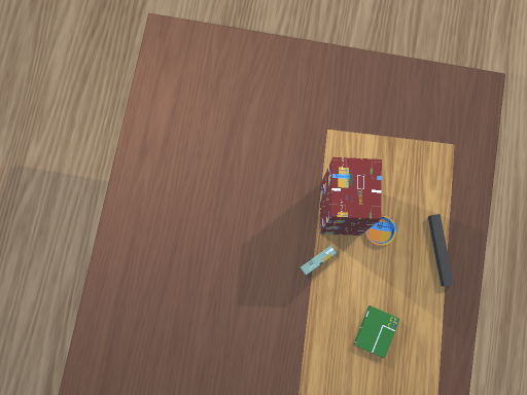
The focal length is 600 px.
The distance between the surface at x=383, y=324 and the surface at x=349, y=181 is 30.1 centimetres.
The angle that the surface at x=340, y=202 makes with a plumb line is 90 deg.
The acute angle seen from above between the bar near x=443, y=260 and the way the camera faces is 8 deg.
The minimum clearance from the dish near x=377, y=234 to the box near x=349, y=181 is 0.7 centimetres.
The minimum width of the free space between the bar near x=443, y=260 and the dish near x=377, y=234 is 6.6 centimetres.
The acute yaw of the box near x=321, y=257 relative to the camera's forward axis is 54 deg.
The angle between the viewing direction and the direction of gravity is 11 deg.
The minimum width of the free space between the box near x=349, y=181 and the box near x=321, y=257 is 2.2 centimetres.
